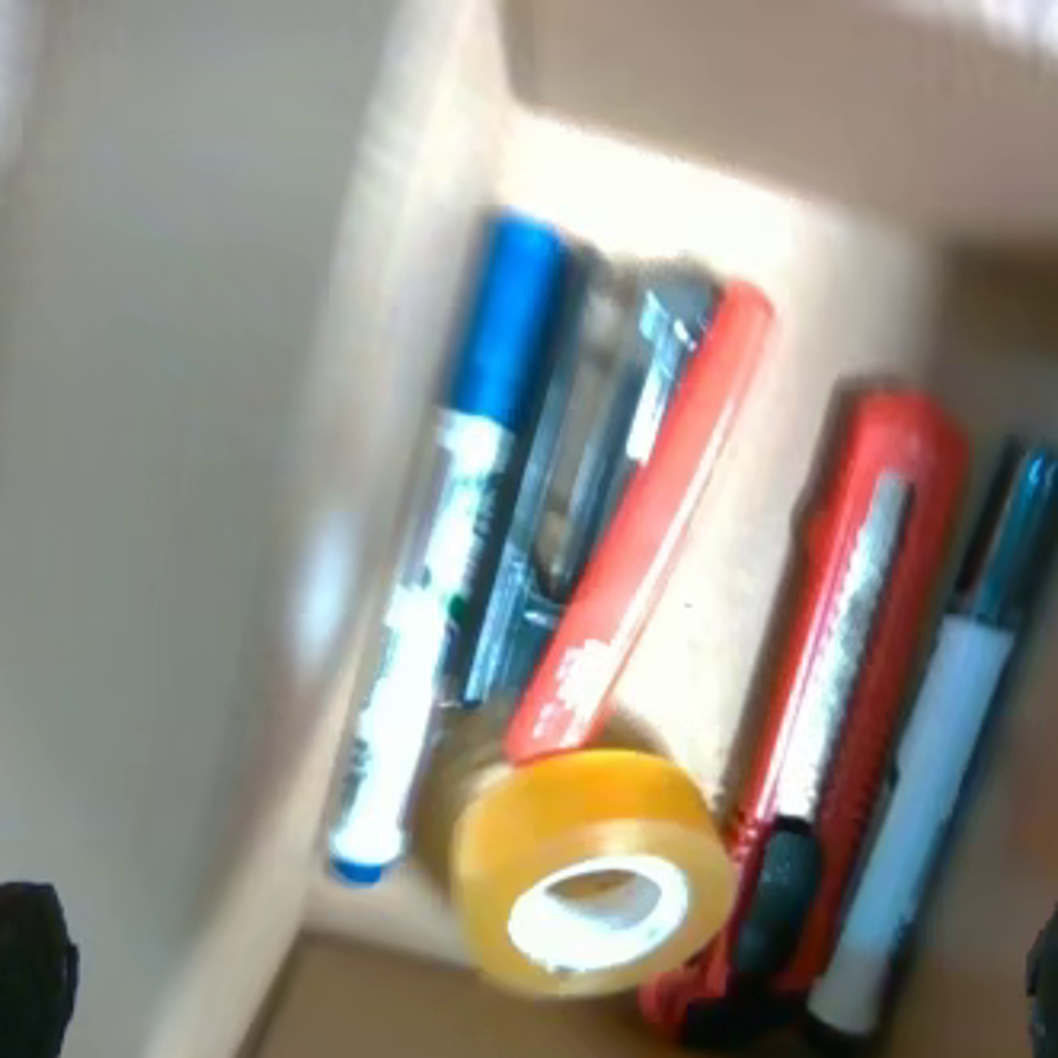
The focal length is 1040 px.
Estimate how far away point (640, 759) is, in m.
0.216
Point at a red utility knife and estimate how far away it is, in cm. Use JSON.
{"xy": [855, 685], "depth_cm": 21.6}
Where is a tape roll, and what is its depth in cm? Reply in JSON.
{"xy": [583, 861], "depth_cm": 20.5}
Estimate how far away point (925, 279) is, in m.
0.203
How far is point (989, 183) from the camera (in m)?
0.163
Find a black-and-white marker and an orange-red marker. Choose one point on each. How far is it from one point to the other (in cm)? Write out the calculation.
Black-and-white marker: at (957, 720), depth ≈ 21.2 cm
Orange-red marker: at (637, 516), depth ≈ 20.4 cm
Gap in the image plane ≈ 7.8 cm
Depth gap = 21.2 − 20.4 = 0.8 cm
Distance = √(gap in the image plane² + depth gap²) = √(7.8² + 0.8²) = 7.8 cm
